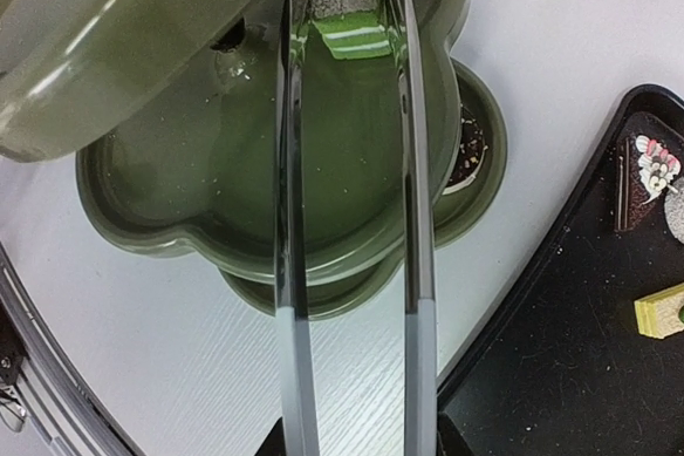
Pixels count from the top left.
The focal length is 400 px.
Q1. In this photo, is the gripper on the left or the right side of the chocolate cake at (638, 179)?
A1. left

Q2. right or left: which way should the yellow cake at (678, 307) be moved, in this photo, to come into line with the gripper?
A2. left

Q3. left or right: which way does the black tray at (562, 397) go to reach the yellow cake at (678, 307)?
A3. right

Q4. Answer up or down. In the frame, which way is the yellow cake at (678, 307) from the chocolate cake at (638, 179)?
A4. down

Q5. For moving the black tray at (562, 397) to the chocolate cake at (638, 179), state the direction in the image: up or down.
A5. up

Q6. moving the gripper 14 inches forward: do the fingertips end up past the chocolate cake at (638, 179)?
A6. yep

